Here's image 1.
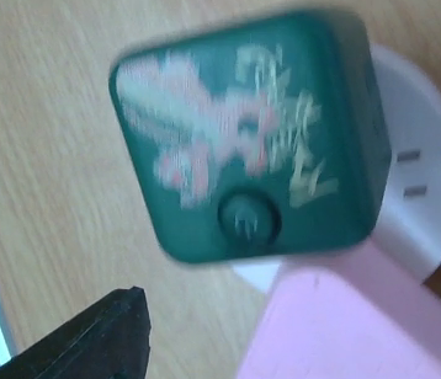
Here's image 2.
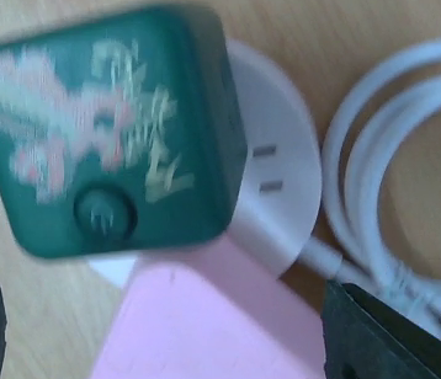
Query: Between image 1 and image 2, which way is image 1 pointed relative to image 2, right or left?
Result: left
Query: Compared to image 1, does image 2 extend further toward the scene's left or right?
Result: right
